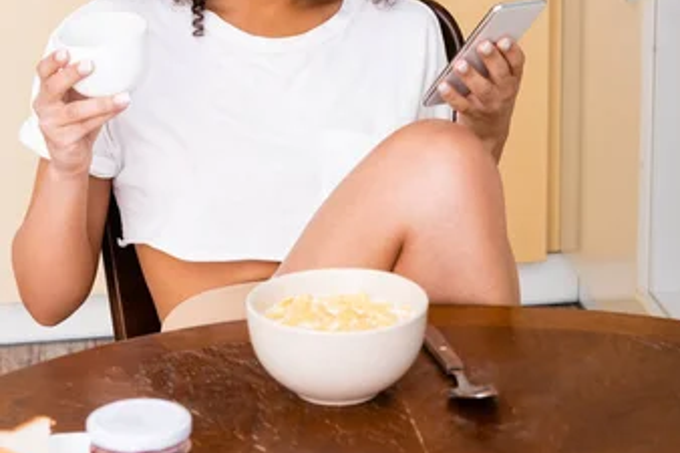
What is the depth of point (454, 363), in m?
1.56
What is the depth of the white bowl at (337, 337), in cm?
148.6
